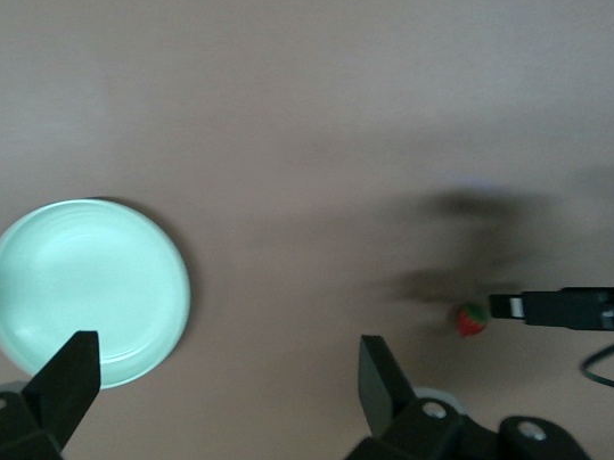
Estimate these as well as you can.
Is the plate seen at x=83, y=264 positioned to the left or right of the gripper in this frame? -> left
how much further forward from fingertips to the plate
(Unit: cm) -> 29.2 centimeters
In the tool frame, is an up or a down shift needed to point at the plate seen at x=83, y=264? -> down
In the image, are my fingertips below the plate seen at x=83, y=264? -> yes
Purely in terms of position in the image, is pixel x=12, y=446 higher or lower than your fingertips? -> lower
